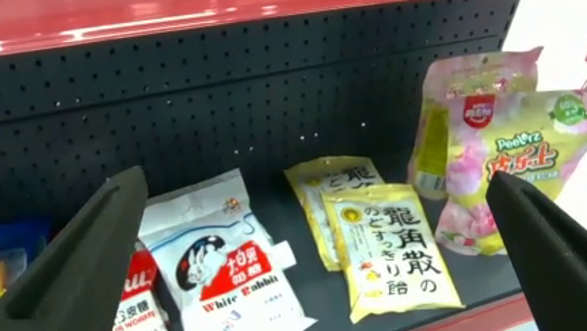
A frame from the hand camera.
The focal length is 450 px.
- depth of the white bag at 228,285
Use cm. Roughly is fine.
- About 49 cm
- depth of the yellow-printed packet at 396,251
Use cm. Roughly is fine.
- About 54 cm
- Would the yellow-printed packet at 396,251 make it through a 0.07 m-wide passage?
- No
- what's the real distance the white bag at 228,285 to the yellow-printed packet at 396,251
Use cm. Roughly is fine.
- About 21 cm
